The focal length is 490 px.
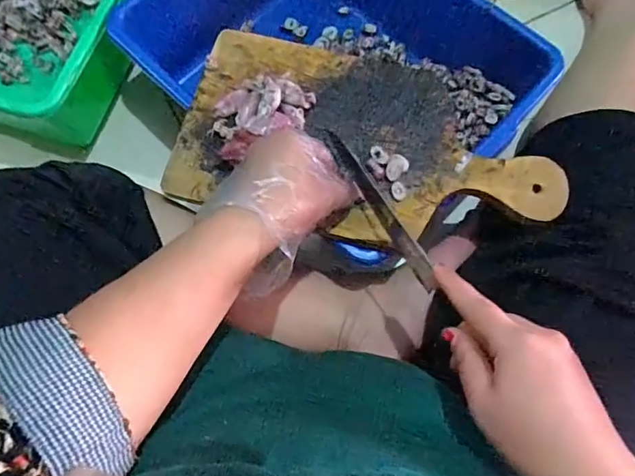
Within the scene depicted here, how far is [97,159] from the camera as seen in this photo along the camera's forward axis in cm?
61.0

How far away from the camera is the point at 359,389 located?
0.370 meters

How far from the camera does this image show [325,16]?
2.166 ft

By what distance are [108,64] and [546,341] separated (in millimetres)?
576

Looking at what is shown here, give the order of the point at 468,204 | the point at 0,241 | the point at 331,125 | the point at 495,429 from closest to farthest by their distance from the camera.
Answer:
the point at 495,429 → the point at 0,241 → the point at 331,125 → the point at 468,204

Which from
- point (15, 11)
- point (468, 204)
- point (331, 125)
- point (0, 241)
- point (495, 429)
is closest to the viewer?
point (495, 429)

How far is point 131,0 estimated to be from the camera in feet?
1.717

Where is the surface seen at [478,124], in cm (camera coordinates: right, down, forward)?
(18.8, -13.2, 57.6)

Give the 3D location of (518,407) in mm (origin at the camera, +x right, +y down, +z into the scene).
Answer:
(115, 97, 282)

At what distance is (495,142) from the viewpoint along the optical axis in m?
0.475

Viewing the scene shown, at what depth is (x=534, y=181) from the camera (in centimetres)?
44.0

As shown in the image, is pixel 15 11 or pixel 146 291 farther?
pixel 15 11

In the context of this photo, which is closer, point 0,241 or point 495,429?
point 495,429

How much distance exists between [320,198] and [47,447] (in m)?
0.225

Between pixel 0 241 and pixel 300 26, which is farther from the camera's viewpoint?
pixel 300 26

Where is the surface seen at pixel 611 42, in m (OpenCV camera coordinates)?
(0.352, -0.234, 0.593)

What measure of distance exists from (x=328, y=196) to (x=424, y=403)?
0.165 m

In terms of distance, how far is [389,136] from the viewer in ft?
1.498

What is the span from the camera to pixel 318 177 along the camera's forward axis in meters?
0.370

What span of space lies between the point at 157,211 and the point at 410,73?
0.895 ft

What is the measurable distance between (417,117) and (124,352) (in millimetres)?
326

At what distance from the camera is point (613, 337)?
0.406 metres

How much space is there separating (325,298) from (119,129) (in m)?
0.351
